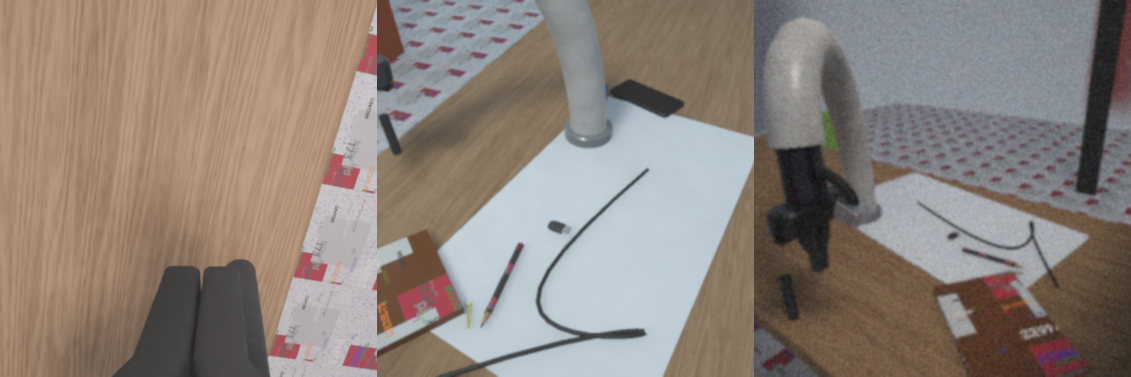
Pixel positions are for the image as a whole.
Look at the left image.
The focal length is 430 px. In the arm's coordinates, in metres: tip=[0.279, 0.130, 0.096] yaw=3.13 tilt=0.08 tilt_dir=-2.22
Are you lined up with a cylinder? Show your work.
Cylinder: pixel (253, 316)
Spot straight below the gripper: (210, 164)
Error right in the image ≈ 0.018 m
Error up in the image ≈ -0.054 m
Image right, in the arm's axes = (cos(yaw), sin(yaw)) = (cos(3.13), sin(3.13)) = (-1.000, 0.012)
Image up, in the arm's axes = (-sin(yaw), cos(yaw)) = (-0.012, -1.000)
Move = error right × image right + error up × image up = 0.018 × (-1.000, 0.012) + (-0.054) × (-0.012, -1.000) = (-0.017, 0.054) m
Target = tip + move = (0.279, 0.130) + (-0.017, 0.054) = (0.262, 0.184) m
Length of the move = √((-0.017)² + 0.054²) = 0.057 m
Lined up (within 0.02 m)? 0.057 ≥ 0.02, so no
